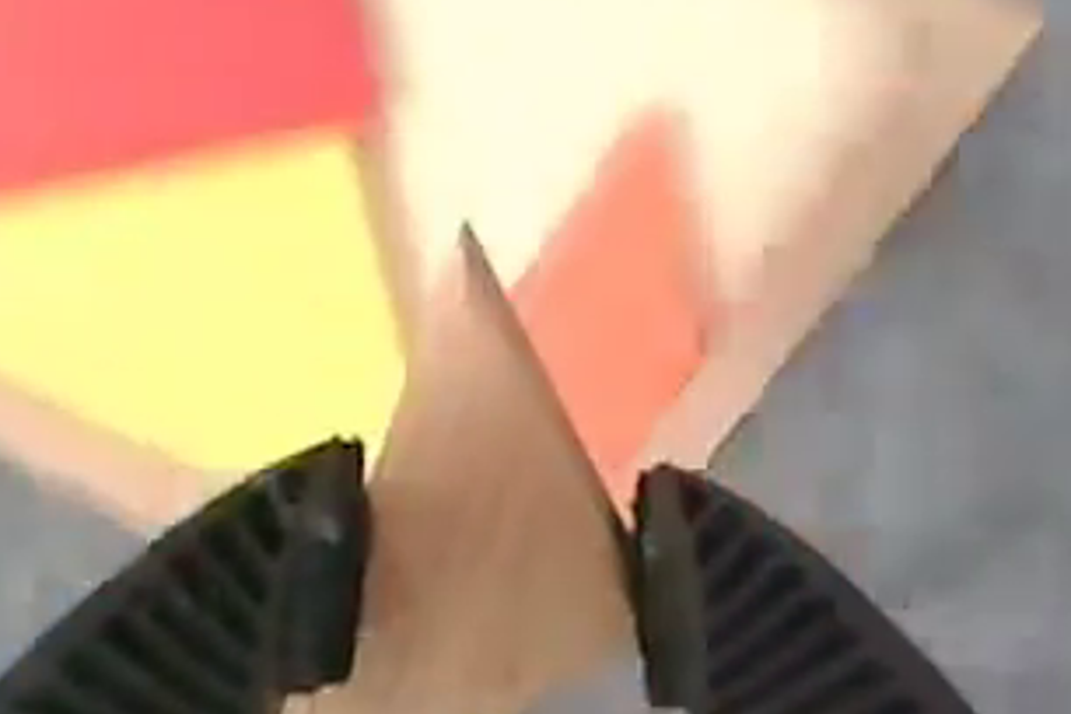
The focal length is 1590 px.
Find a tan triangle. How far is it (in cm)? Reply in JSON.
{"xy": [474, 355], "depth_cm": 12.1}
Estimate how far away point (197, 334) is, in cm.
19.8
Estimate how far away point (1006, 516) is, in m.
0.227
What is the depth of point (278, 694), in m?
0.101
